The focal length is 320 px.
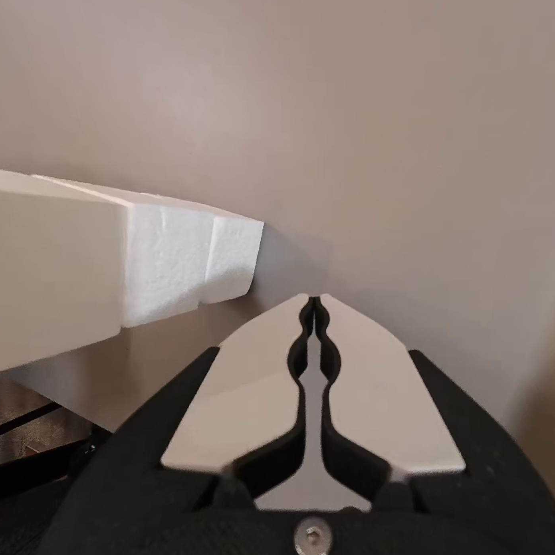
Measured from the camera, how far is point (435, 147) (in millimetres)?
166

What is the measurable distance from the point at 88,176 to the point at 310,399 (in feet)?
0.754

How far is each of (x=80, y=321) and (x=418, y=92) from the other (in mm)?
182

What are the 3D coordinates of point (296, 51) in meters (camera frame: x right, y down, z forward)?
(0.013, -0.121, 0.193)

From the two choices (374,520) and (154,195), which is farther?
(154,195)

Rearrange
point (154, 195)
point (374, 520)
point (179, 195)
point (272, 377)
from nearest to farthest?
point (374, 520) → point (272, 377) → point (154, 195) → point (179, 195)

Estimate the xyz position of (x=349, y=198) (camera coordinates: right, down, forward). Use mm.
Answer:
(42, -43, 187)

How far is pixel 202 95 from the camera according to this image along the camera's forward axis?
0.723 feet

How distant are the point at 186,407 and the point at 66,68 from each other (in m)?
0.283

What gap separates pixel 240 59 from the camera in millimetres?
207

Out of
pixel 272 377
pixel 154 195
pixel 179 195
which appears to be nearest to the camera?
pixel 272 377

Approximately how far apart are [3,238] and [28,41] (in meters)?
0.263

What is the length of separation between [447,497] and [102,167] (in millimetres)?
285

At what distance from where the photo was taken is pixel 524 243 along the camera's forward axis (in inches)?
5.92

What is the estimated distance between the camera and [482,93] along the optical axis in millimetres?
155

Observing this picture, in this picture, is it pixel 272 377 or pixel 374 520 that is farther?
pixel 272 377

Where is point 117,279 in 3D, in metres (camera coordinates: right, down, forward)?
(-0.056, 0.002, 0.124)

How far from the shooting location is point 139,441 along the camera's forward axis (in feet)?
0.227

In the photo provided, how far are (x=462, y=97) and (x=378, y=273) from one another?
0.094 metres

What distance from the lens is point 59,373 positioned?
31.2 cm

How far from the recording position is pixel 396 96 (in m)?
0.172

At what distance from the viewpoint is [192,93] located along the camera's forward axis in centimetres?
22.3
